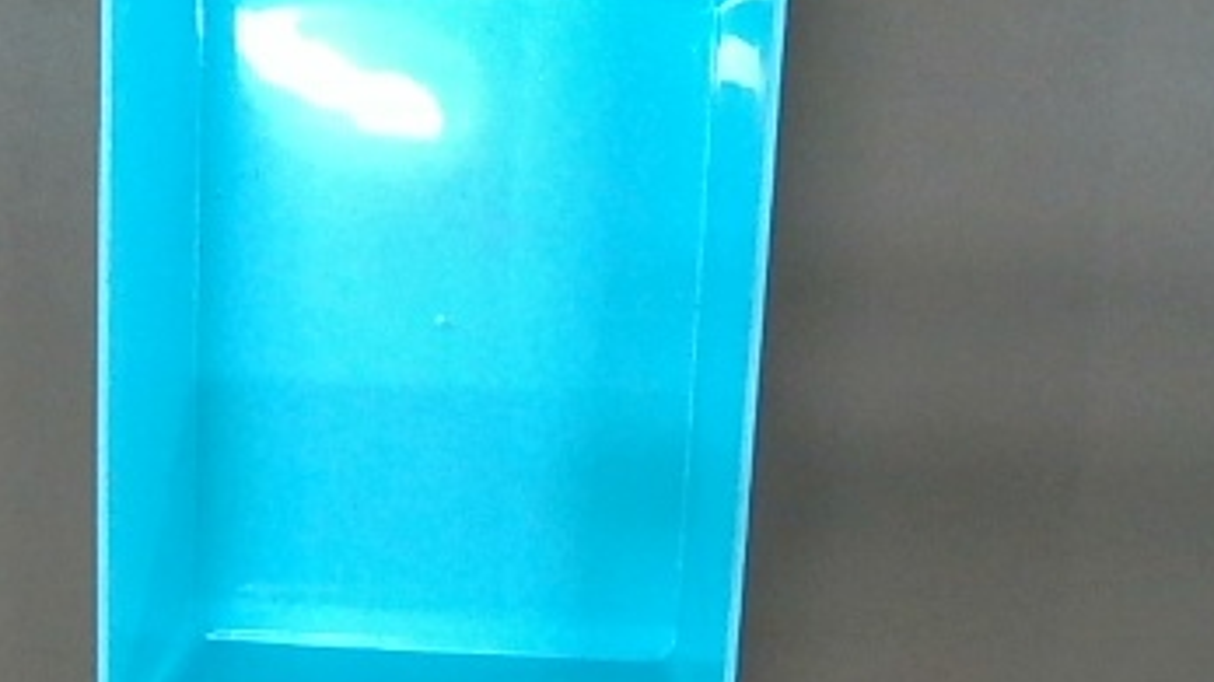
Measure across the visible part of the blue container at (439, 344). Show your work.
Physical size ≈ 24.2 cm
Opposite edges: (98, 330), (756, 360)
Size in pixels = √((756 − 98)² + (360 − 330)²) = 659 px
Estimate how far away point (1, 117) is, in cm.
58.0
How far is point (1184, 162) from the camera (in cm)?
58.4
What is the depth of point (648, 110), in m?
0.581
